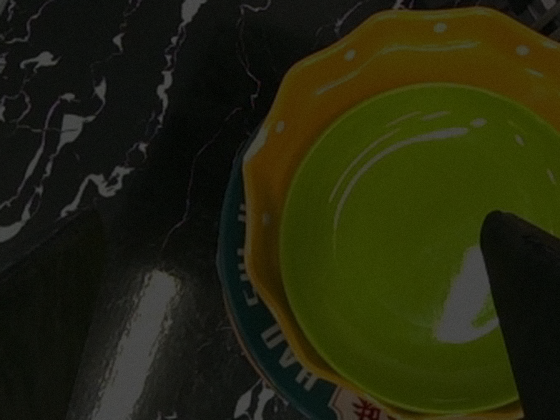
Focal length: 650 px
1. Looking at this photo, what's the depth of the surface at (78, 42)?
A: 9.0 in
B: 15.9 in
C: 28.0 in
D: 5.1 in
B: 15.9 in
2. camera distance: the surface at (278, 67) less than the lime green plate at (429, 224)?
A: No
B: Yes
A: No
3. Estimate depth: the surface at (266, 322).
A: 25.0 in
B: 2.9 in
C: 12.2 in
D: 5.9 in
C: 12.2 in
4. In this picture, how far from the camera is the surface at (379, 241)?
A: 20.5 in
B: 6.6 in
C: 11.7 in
C: 11.7 in
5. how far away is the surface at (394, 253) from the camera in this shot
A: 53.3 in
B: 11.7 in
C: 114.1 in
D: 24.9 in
B: 11.7 in
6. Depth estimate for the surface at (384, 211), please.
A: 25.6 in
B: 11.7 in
B: 11.7 in
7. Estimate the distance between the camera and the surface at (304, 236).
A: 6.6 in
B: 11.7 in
B: 11.7 in
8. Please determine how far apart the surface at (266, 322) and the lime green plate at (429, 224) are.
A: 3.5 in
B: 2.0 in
A: 3.5 in
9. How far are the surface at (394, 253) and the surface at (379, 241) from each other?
0.3 in.
